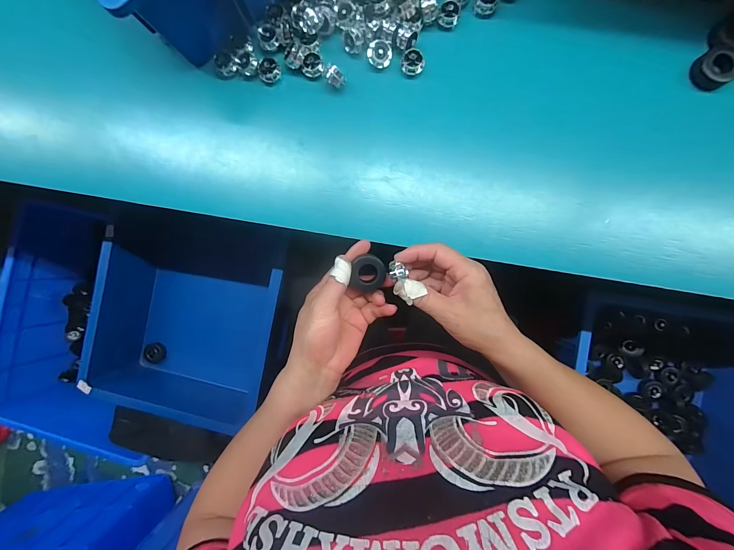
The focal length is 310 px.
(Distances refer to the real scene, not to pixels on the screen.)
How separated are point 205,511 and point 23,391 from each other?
1.140m

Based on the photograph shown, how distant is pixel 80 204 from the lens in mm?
988

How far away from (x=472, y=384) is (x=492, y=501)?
11.3cm

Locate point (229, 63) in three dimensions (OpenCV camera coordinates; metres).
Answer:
(-0.155, -0.239, 0.353)

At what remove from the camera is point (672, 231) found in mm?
333

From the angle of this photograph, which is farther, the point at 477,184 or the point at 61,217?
the point at 61,217

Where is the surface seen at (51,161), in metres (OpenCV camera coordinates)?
(-0.377, -0.136, 0.375)

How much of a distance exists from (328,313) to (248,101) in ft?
0.861

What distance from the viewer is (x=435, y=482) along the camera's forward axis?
0.691ft

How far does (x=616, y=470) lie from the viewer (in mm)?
280

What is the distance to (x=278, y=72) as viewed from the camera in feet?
1.145

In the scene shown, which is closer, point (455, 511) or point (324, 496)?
point (455, 511)

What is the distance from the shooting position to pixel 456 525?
185 millimetres

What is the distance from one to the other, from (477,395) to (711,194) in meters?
0.353

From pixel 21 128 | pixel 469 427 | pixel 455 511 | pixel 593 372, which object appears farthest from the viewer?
pixel 593 372

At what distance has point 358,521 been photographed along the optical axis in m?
0.196

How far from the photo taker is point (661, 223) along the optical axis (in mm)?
334

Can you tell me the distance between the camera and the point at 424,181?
0.343 m

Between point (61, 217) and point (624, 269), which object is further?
point (61, 217)

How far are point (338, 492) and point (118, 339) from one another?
576mm

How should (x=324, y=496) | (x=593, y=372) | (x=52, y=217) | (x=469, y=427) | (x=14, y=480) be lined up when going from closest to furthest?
(x=324, y=496) → (x=469, y=427) → (x=593, y=372) → (x=52, y=217) → (x=14, y=480)

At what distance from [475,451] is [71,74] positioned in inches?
24.48

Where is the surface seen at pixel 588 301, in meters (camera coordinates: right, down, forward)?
(0.355, 0.042, 0.502)
